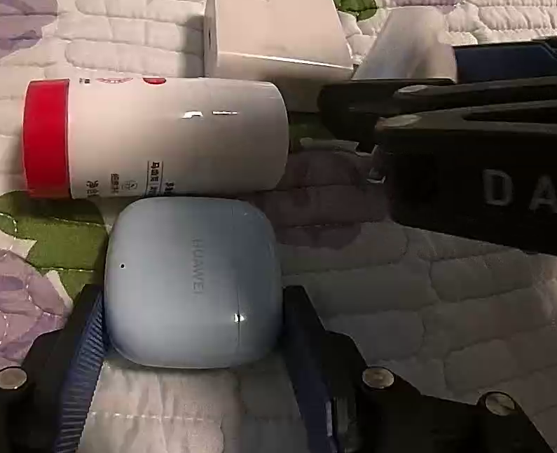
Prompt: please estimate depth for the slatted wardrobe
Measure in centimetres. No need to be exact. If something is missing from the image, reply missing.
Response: missing

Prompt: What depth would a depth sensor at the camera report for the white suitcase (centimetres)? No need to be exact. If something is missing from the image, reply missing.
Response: missing

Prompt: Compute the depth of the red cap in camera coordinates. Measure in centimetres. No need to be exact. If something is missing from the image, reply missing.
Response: Along the camera's viewing axis, the red cap is 10 cm out.

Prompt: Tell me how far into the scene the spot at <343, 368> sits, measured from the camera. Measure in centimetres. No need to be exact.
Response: The spot at <343, 368> is at a depth of 9 cm.

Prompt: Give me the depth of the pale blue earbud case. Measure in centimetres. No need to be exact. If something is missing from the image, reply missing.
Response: The estimated depth of the pale blue earbud case from the camera is 10 cm.

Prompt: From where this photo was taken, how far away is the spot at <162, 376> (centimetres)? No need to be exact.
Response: The distance from the camera to the spot at <162, 376> is 10 cm.

